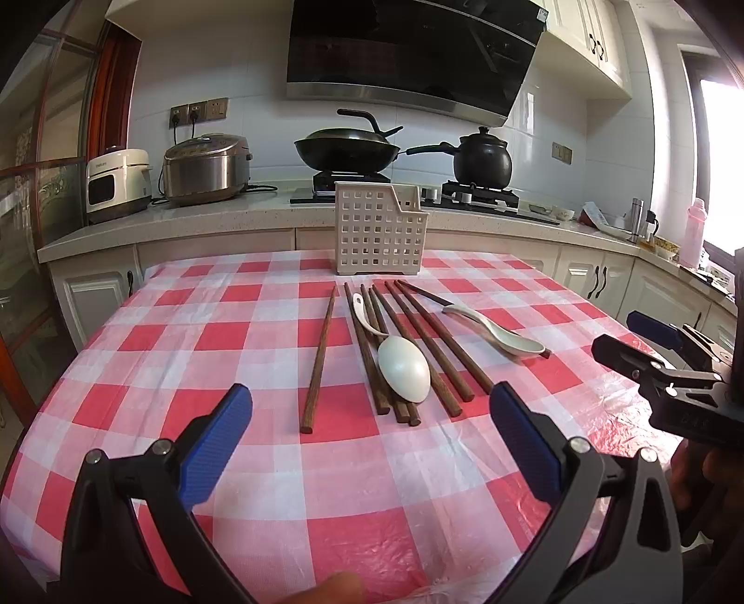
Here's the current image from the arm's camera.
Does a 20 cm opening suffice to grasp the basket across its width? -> yes
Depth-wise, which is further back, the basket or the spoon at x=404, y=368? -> the basket
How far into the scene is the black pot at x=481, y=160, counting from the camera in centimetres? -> about 79.6 cm
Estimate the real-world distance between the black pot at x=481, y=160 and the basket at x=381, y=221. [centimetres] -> about 60.5 cm
